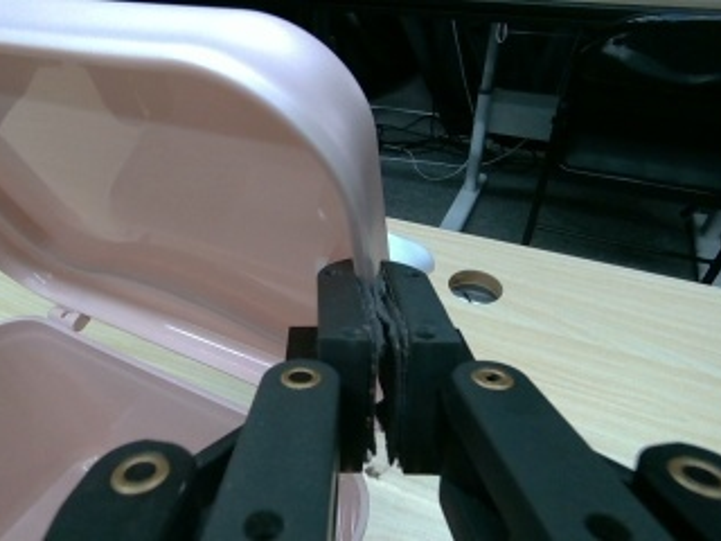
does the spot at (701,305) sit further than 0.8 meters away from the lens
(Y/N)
N
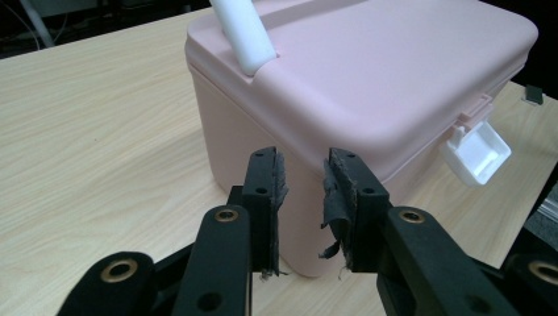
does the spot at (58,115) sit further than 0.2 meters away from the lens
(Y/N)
Y
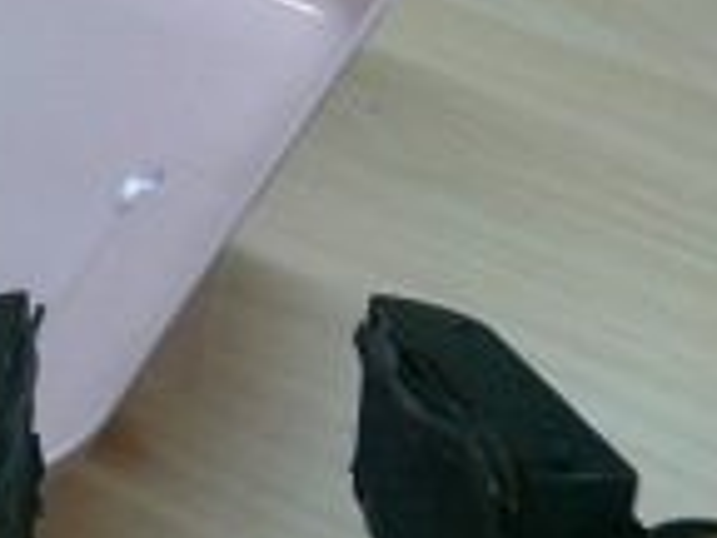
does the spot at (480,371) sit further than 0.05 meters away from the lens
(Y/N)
Y
